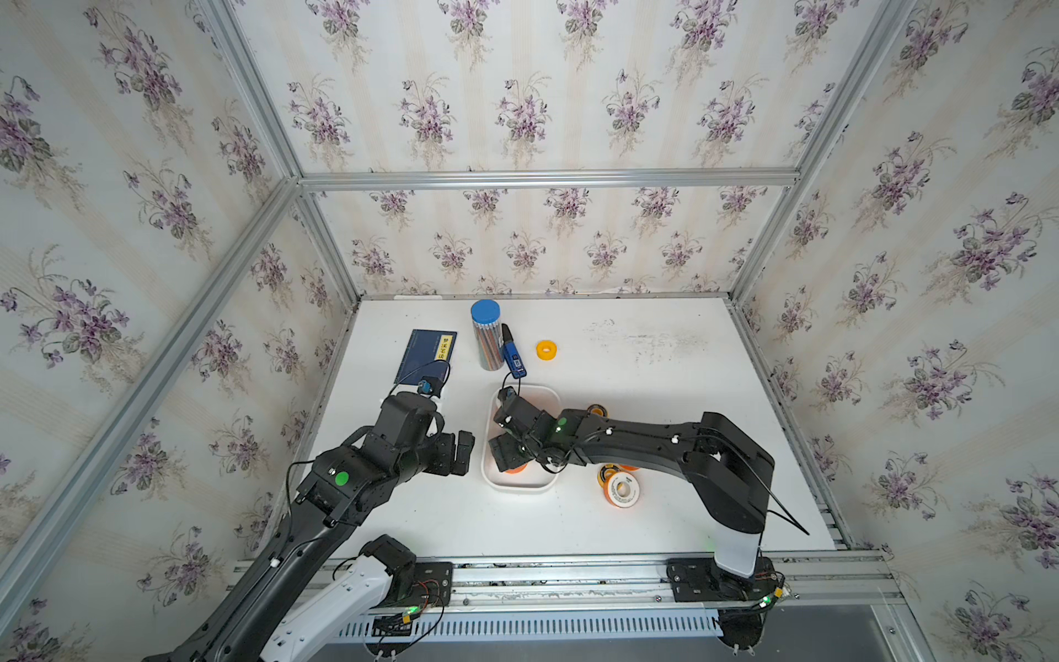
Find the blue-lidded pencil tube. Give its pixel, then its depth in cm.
(486, 314), 93.5 cm
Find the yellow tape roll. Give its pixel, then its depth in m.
(546, 350), 1.098 m
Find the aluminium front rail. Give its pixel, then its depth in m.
(590, 585), 0.762 m
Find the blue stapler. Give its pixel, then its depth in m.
(517, 368), 1.028 m
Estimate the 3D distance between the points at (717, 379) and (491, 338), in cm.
60.3
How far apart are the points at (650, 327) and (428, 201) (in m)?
0.704
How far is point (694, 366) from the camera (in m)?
1.095
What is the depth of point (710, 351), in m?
1.116
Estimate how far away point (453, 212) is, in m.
1.065
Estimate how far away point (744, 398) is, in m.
1.019
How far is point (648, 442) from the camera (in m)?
0.528
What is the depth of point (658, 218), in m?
1.090
